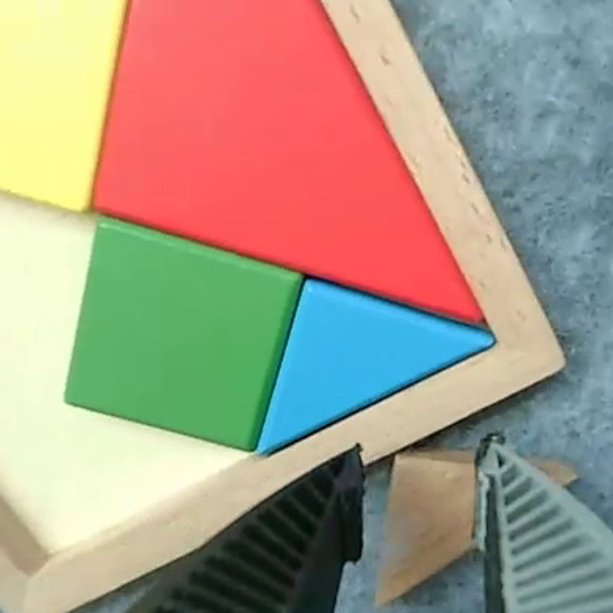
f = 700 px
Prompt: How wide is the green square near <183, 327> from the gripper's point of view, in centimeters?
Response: ~3.4cm

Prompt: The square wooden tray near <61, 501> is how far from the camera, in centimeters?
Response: ~13.8cm

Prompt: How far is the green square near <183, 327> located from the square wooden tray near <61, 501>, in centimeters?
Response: ~4.7cm

